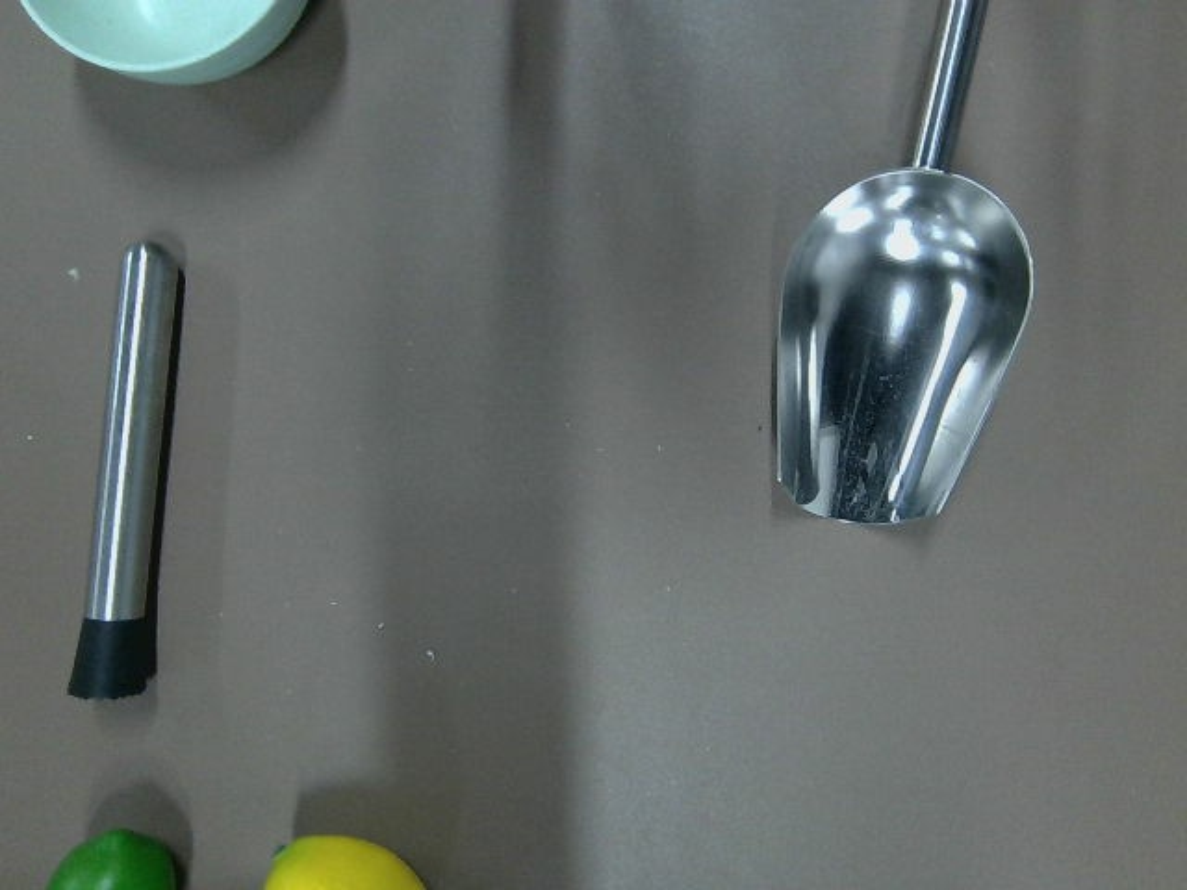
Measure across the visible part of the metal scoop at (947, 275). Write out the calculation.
True size: about 8.9 cm
Endpoints: (813, 222), (1027, 307)
Apparent size = sqrt((1027 - 813)^2 + (307 - 222)^2) = 230 px
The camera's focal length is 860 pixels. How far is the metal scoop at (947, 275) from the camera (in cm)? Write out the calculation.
Distance = focal length * true size / apparent size = 860 * 8.9 / 230 = 33.3 cm
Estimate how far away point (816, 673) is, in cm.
37.9
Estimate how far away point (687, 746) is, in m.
0.383
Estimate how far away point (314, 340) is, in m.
0.400
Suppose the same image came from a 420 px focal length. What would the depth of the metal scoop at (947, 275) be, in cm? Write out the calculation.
Distance = focal length * true size / apparent size = 420 * 8.9 / 230 = 16.3 cm
